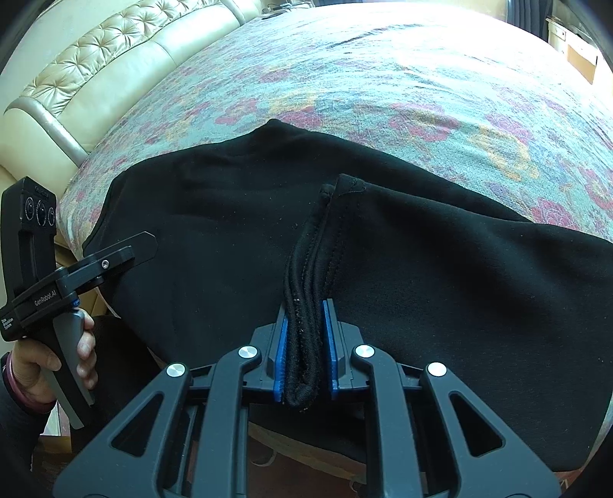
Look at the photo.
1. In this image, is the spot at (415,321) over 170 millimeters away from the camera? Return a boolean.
False
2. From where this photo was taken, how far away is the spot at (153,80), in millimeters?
That's 714 millimeters.
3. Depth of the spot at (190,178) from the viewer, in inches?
It's about 8.9 inches away.
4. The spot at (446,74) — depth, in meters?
It's 0.226 meters away.
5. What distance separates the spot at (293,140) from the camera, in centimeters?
Approximately 20.2 centimeters.
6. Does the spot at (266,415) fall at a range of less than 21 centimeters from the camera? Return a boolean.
True
